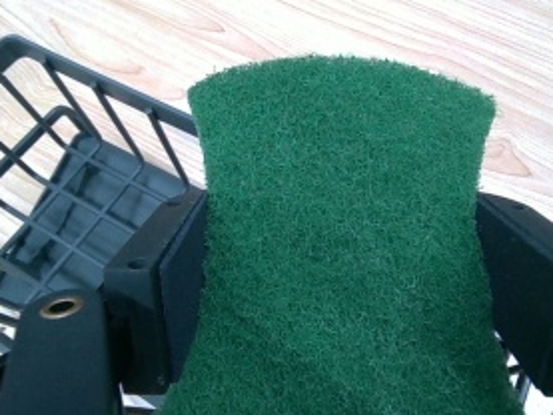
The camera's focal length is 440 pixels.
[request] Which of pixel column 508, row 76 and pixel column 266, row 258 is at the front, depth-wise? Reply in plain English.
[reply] Looks like pixel column 266, row 258.
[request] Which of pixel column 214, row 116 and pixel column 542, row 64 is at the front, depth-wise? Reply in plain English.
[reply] Looks like pixel column 214, row 116.
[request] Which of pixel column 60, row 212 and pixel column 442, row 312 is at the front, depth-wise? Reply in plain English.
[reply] Looks like pixel column 442, row 312.
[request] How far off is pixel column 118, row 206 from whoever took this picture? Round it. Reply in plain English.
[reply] Maybe 22 cm.
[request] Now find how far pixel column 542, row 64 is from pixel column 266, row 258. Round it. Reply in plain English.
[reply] I get 29 cm.
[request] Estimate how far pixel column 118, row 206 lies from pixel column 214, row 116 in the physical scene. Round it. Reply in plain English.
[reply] Approximately 14 cm.
